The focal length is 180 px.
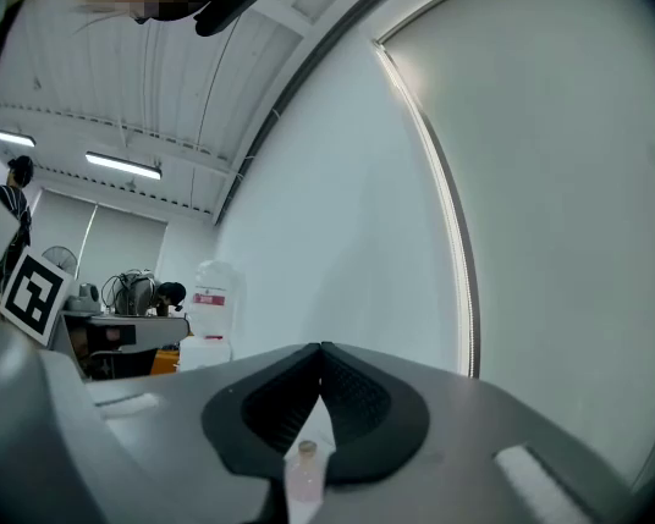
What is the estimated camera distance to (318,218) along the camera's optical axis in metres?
0.50

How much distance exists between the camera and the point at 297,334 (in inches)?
18.54

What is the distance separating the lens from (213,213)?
3.56m

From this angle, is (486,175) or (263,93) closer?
(486,175)

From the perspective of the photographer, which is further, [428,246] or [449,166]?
[449,166]

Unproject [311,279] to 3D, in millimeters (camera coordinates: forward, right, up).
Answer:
(470, -42, -44)

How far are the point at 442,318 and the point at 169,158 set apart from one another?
3026mm

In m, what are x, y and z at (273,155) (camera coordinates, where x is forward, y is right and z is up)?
(1.143, -0.380, 0.744)

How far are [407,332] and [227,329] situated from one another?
110.4cm

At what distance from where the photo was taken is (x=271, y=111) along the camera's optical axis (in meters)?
1.39

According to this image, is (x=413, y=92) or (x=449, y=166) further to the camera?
(x=413, y=92)

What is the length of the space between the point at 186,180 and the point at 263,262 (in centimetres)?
299.0

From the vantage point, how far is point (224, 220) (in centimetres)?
290.6

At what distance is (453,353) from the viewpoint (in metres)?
0.20

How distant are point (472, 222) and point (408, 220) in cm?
20.4

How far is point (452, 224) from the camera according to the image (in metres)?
0.36

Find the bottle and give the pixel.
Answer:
(306, 470)

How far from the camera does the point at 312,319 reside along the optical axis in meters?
0.43
